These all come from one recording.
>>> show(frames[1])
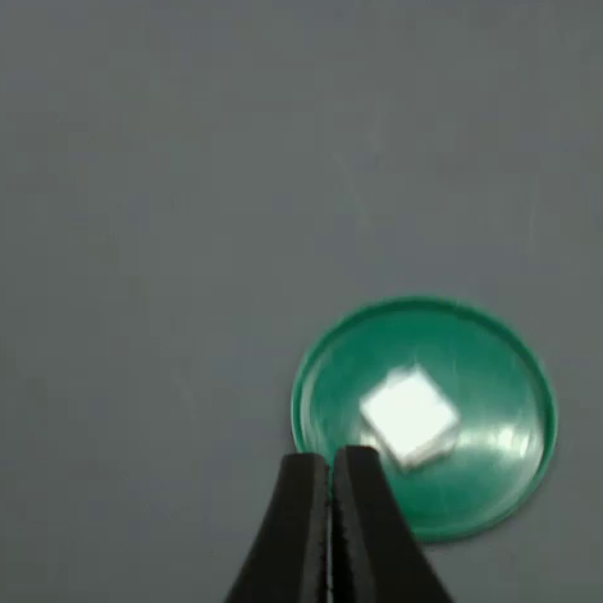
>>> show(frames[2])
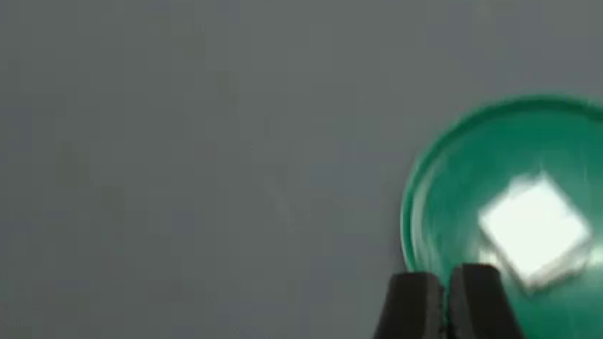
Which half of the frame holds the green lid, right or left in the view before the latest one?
Right.
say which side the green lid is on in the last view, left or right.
Right.
